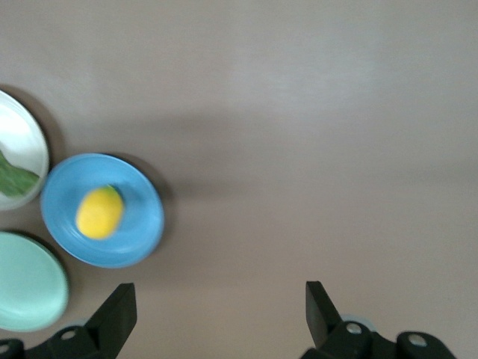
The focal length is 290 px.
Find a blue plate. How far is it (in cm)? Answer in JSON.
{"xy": [85, 172], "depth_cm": 48.2}
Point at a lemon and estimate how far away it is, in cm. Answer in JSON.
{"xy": [101, 207], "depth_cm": 43.7}
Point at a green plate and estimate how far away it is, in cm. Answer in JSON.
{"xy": [33, 283], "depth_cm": 54.0}
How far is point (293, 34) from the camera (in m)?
0.43
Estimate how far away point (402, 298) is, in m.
0.53
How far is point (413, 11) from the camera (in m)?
0.41
